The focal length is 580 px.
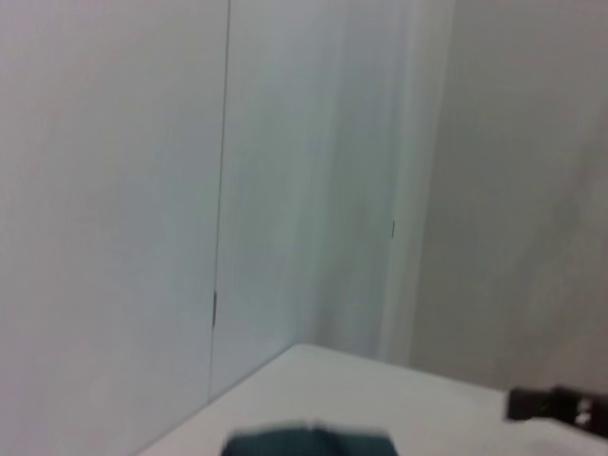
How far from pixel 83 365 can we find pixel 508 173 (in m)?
1.19

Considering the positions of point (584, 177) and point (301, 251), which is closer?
point (301, 251)

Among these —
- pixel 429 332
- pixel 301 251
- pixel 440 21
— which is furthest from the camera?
pixel 429 332

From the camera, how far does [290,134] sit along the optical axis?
77.1cm

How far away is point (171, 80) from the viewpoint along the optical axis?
1.788ft

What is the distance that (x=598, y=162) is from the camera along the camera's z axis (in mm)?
1389

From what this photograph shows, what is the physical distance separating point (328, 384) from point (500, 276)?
31.83 inches

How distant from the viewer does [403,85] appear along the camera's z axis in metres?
1.15

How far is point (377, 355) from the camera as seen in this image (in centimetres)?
132.6

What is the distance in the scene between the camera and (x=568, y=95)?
137.2cm

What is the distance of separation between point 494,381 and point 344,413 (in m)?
0.90

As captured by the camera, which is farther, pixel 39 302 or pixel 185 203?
pixel 185 203

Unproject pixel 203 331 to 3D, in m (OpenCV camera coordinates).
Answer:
(-0.110, 0.118, 0.680)

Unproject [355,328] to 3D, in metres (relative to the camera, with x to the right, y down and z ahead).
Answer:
(0.116, 0.197, 1.166)

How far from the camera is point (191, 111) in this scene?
0.58 meters

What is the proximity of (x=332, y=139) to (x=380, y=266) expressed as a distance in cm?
42.2

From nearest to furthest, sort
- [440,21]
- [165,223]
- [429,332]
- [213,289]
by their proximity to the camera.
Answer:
[165,223], [213,289], [440,21], [429,332]

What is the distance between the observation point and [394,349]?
1.46 m

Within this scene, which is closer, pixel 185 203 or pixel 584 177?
pixel 185 203

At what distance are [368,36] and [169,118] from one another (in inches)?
19.82

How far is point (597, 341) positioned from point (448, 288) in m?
0.37

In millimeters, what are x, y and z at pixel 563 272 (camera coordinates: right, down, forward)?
(649, 101, 1427)

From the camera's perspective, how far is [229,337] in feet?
2.41
